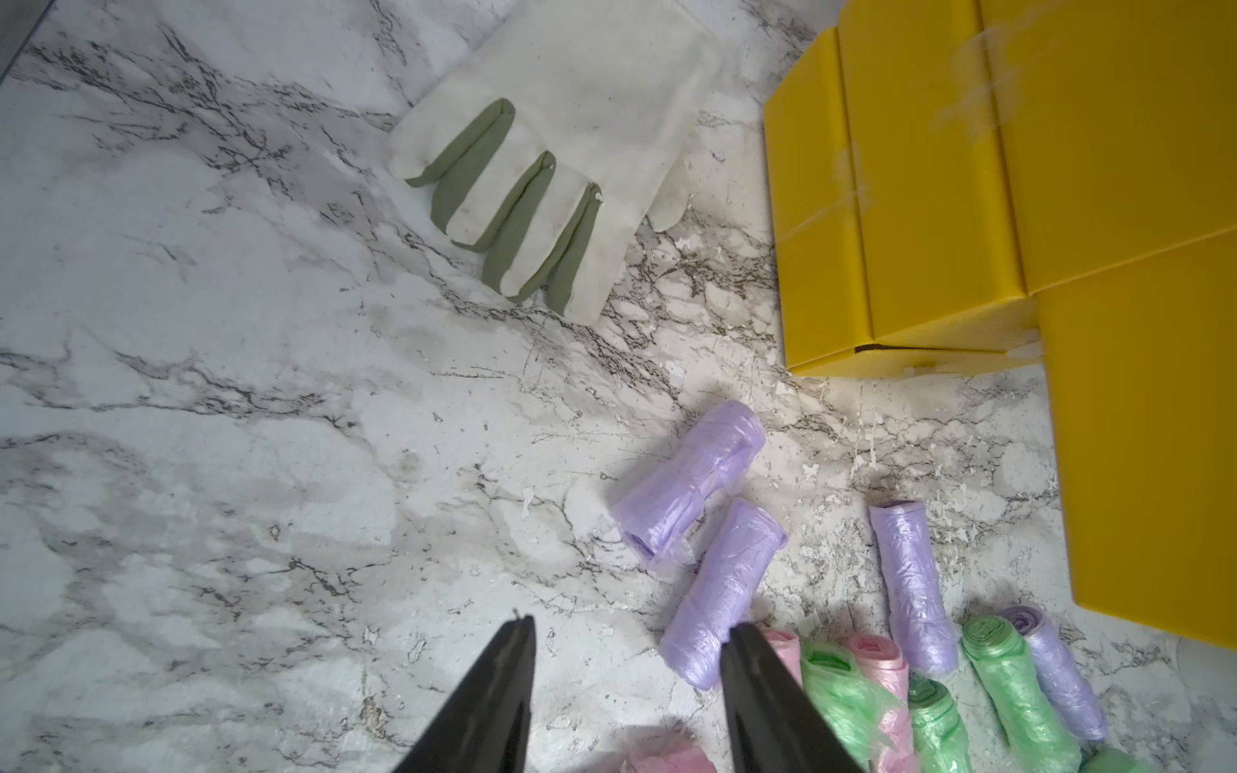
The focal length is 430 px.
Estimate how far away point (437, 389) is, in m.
0.24
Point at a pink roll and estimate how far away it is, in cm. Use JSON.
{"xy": [878, 656], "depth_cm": 27.7}
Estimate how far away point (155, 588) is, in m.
0.19
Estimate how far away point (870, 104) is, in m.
0.25
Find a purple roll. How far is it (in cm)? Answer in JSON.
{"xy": [715, 605], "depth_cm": 24.3}
